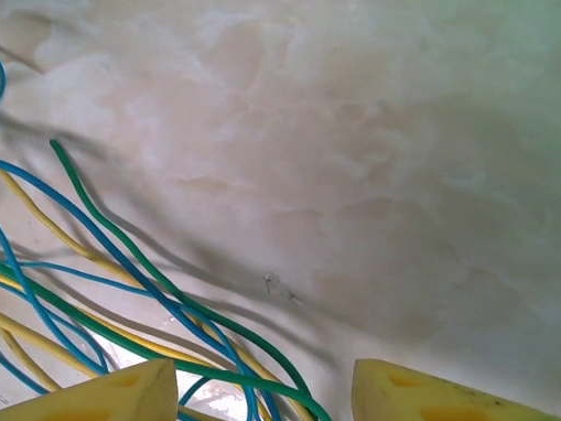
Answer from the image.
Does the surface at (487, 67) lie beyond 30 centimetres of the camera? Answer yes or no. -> No
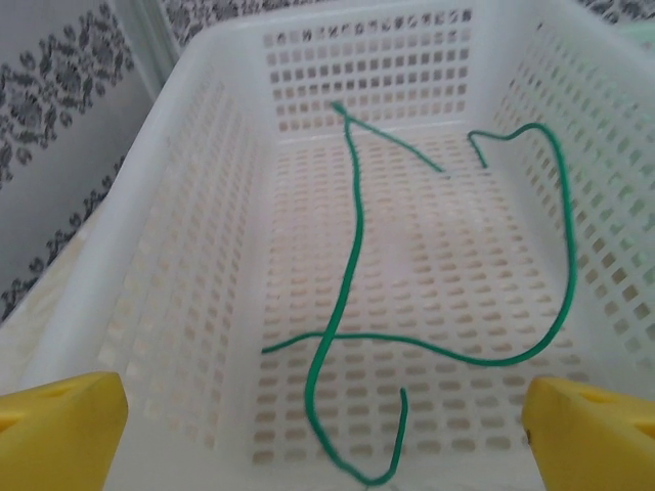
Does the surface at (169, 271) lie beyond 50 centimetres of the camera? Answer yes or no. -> No
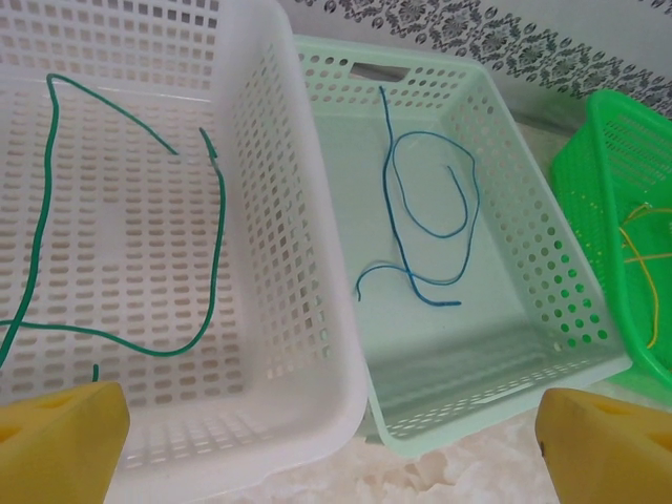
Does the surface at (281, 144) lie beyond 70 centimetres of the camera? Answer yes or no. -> No
